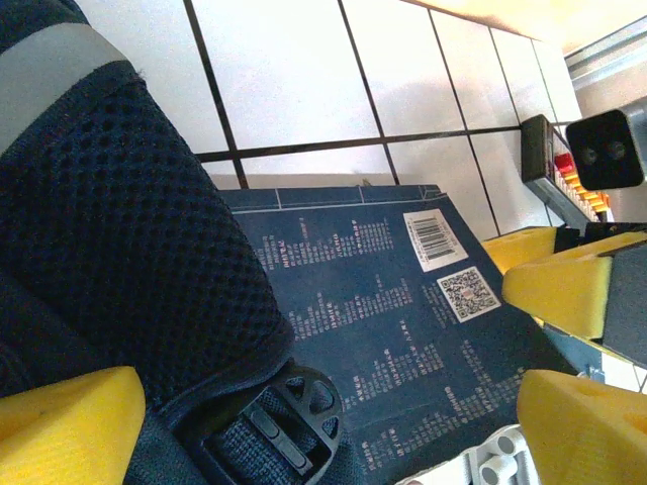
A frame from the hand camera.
The camera is separated from the blue book located at [384, 323] by 18cm.
To line up with the blue book located at [384, 323], the gripper must shift right.
